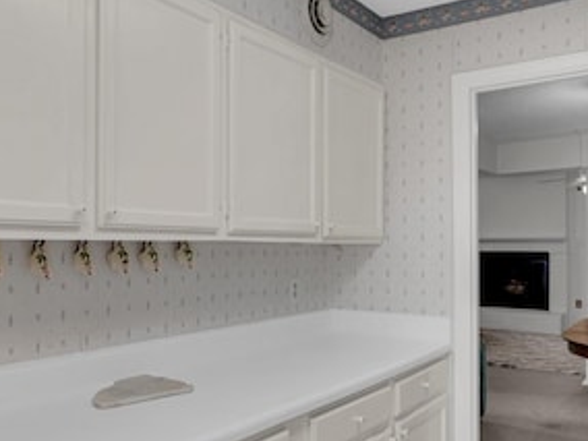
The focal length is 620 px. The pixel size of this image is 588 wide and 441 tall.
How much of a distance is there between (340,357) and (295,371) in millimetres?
353

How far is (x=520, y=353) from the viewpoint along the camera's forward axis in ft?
23.9

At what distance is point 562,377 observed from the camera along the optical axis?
20.9ft

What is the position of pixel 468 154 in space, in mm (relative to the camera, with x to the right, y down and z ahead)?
(785, -300, 2946)

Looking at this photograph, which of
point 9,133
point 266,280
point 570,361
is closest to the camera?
point 9,133

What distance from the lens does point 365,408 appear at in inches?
82.5

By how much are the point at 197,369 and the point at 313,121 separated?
103cm

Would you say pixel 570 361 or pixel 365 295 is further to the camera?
pixel 570 361

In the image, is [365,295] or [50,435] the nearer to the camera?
[50,435]

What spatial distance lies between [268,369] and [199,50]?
1094 mm

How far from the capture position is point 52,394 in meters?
1.65

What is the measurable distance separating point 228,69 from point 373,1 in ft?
4.41

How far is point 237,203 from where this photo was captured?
78.2 inches

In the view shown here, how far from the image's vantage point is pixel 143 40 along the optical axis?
1653 millimetres

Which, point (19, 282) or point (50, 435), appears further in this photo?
point (19, 282)

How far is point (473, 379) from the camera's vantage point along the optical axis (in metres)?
2.90

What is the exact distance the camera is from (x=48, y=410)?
60.4 inches

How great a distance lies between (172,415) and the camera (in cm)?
154

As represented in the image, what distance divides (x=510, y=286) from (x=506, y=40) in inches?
234

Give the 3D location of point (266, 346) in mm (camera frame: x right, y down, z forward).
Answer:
(-126, 530, 2568)

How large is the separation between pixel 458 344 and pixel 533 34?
1.41m

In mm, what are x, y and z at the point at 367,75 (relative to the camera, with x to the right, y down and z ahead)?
(347, -712, 3132)

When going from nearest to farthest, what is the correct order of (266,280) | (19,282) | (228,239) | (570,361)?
(19,282) → (228,239) → (266,280) → (570,361)
